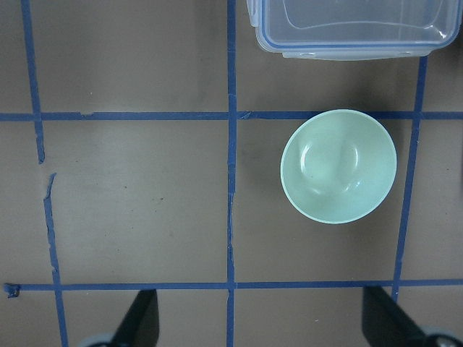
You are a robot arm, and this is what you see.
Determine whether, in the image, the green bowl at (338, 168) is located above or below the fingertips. above
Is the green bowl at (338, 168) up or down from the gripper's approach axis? up
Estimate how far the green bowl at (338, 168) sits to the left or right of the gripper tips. right 4.9 inches
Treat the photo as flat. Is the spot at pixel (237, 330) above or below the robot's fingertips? below
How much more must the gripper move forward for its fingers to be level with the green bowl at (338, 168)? about 11.4 inches
